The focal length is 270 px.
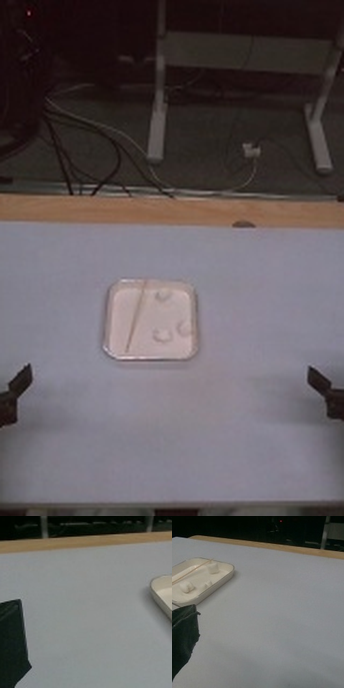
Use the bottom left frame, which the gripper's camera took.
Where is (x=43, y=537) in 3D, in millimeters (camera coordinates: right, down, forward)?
(-267, -419, 1780)

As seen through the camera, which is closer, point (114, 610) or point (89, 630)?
point (89, 630)

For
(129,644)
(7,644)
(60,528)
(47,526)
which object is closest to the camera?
(7,644)

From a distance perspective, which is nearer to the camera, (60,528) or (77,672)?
(77,672)

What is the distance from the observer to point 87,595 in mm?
342

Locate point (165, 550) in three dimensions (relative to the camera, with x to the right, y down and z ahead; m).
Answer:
(0.144, -0.093, 0.465)

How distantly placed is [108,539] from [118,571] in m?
0.169

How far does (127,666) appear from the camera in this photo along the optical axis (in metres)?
0.246

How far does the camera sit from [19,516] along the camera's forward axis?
1810 mm

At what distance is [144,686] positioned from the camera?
0.228 meters

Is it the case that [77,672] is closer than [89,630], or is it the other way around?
[77,672]

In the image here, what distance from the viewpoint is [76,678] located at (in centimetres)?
23.7

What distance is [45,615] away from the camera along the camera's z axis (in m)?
0.310

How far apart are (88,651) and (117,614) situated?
7.0cm

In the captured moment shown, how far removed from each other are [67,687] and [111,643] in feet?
0.217

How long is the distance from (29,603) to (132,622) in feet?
0.407

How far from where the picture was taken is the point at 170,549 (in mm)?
469

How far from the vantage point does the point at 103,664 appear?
0.250 meters

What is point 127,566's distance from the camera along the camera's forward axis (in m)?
0.411

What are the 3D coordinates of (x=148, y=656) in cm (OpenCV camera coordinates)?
(6.2, 5.4, 25.6)

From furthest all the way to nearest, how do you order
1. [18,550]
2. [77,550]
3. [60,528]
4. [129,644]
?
[60,528] > [18,550] > [77,550] > [129,644]

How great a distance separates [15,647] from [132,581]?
305 millimetres

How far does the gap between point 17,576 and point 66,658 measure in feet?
0.555
